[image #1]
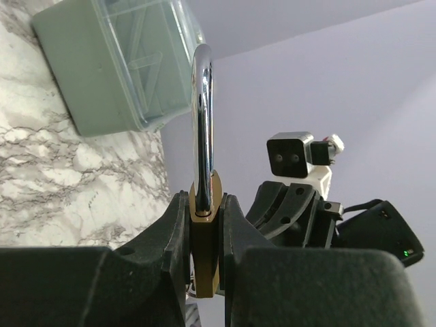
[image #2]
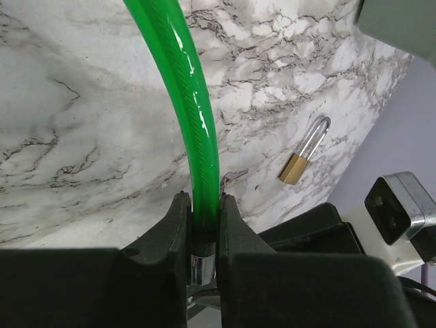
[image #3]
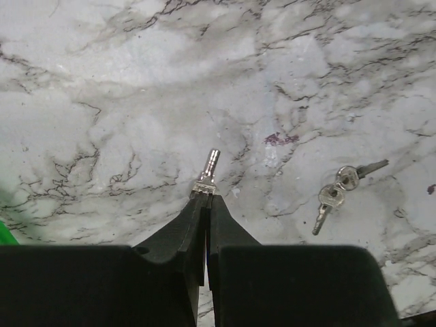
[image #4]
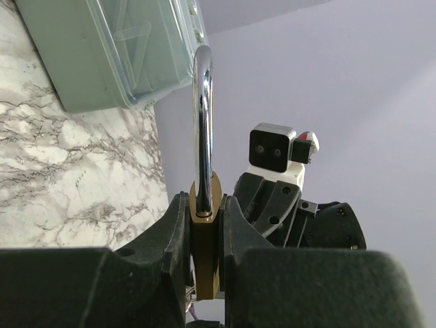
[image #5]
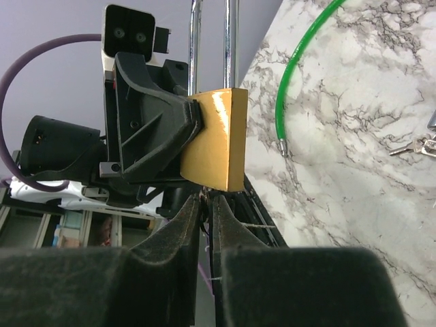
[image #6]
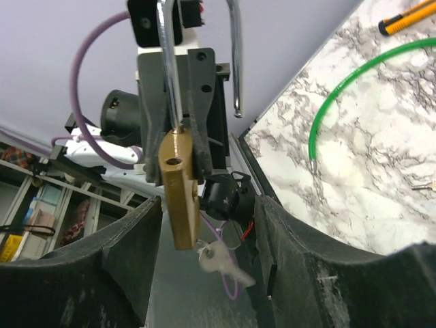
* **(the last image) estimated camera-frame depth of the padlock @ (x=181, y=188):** 11.6 cm
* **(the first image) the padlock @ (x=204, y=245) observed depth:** 11.5 cm
